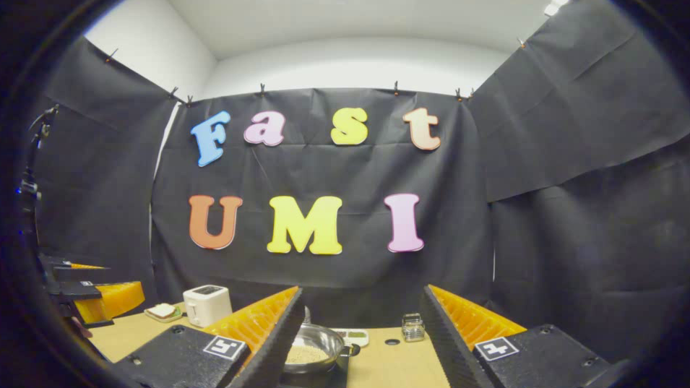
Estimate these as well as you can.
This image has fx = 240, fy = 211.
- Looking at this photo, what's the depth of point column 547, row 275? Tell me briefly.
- Somewhere near 0.53 metres.
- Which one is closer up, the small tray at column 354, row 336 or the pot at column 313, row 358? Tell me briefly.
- Looks like the pot.
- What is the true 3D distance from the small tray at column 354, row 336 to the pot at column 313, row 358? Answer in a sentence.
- They're about 0.31 metres apart.
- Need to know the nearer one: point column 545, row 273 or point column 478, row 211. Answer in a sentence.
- The closer one is point column 545, row 273.
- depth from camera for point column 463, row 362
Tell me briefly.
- Roughly 0.06 metres from the viewpoint.
